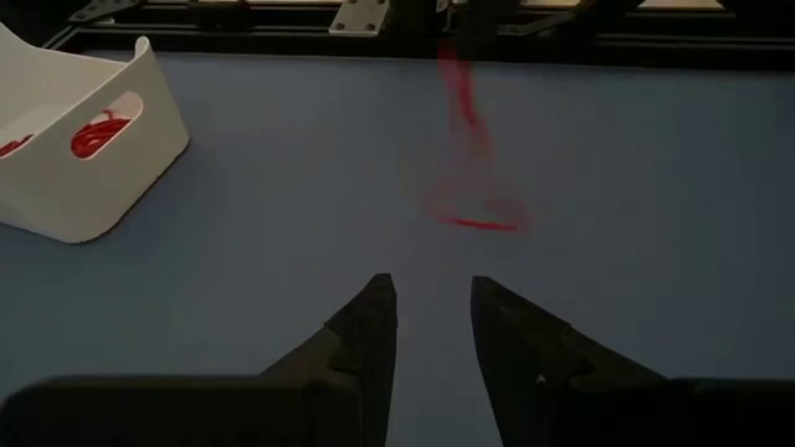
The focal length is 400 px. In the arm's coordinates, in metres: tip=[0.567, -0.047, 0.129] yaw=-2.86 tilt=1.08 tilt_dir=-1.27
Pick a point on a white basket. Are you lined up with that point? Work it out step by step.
White basket: at (67, 194)
Going straight down, the gripper lands at: (431, 421)
Gap right in the picture: about -0.215 m
Gap up in the picture: about 0.117 m
Picture right, in the arm's axes = (cos(yaw), sin(yaw)) = (cos(-2.86), sin(-2.86)) = (-0.961, -0.278)
Picture up, in the arm's axes = (-sin(yaw), cos(yaw)) = (0.278, -0.961)
Move = gap right * picture right + gap up * picture up = -0.215 * (-0.961, -0.278) + 0.117 * (0.278, -0.961) = (0.239, -0.053) m
Goal = tip + move = (0.567, -0.047) + (0.239, -0.053) = (0.806, -0.100) m
Distance to move = sqrt(0.239^2 + (-0.053)^2) = 0.245 m
Lined up (within 0.02 m)? 0.245 >= 0.02, so no
